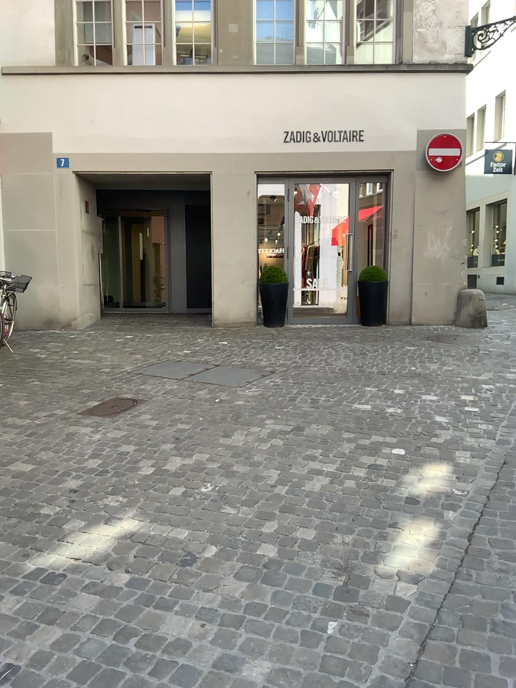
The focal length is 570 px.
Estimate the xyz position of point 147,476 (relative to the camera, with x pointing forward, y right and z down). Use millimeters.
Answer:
(3396, -661, 795)

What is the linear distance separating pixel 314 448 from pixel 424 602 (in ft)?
5.35

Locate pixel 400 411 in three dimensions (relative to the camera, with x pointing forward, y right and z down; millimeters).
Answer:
(4512, 1116, 547)

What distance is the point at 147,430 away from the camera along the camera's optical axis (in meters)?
4.18

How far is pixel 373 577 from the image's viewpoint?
2340 millimetres

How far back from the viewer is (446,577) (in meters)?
2.33

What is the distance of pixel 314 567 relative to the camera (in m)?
2.43

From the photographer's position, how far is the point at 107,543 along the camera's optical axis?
265 centimetres

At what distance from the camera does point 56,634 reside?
206 cm

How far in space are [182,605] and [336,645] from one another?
1.99ft

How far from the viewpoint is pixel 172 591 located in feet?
7.48

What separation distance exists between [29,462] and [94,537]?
116 centimetres

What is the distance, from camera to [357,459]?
3.57 meters

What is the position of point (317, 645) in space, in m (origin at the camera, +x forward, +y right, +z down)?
(1.97, 0.20, 1.04)

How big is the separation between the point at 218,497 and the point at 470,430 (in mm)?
1982

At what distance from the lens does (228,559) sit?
250 cm

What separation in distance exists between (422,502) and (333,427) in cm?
124
